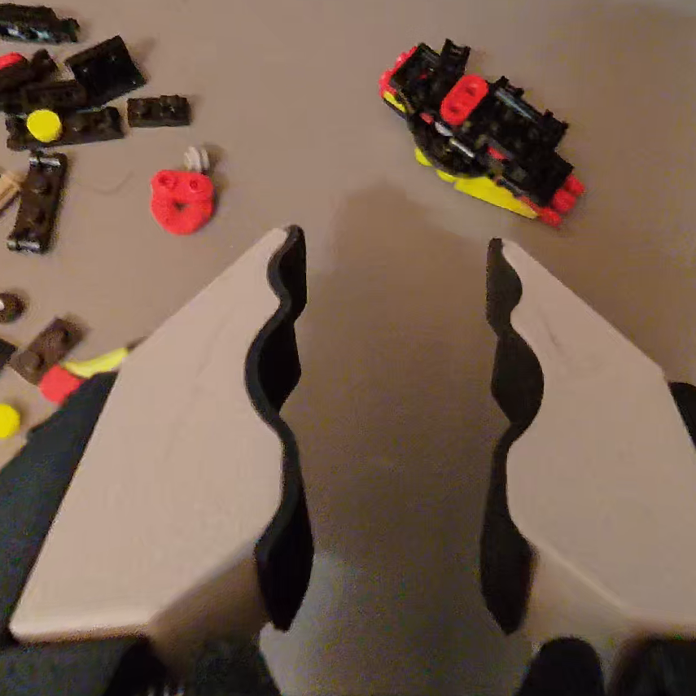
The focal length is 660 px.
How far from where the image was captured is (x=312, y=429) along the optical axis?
0.564 feet

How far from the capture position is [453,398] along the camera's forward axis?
0.176 metres

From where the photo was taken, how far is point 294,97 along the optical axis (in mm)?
193

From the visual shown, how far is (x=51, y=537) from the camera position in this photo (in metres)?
0.076

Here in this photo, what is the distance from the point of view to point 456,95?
0.172 meters

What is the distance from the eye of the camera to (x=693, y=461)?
0.255 feet

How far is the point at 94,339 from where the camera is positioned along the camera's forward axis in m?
0.174

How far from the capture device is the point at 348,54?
0.647 feet
